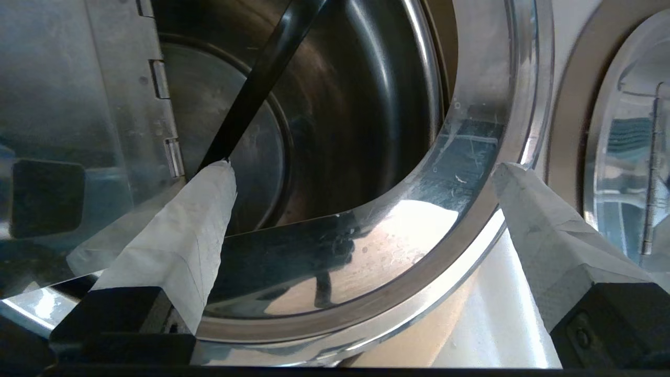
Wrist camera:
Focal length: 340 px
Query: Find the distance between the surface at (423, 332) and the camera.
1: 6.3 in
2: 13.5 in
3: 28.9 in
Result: 1
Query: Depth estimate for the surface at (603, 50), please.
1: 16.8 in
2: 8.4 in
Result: 2
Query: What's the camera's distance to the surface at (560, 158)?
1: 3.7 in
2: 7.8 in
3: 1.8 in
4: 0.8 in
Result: 2
